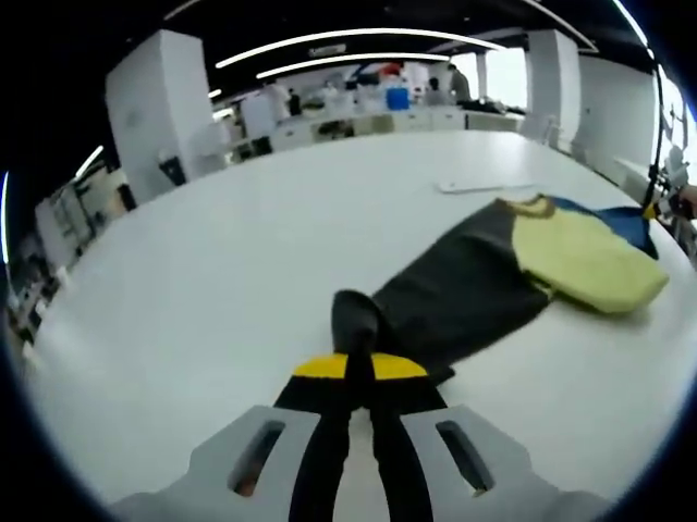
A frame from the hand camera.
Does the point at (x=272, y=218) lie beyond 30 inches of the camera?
no
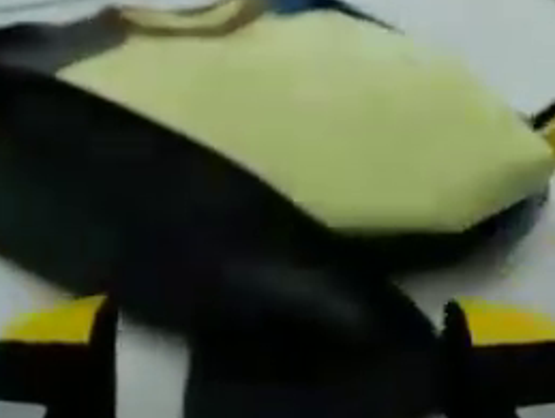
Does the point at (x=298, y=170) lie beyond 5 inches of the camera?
yes
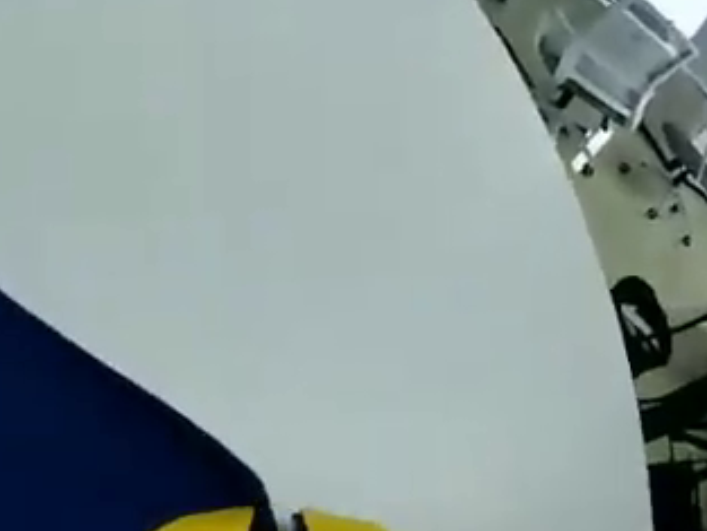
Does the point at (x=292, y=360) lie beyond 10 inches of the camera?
no
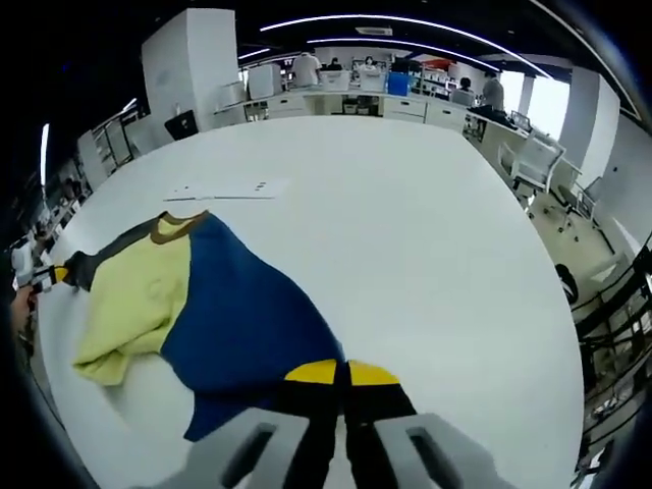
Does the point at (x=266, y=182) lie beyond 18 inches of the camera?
no
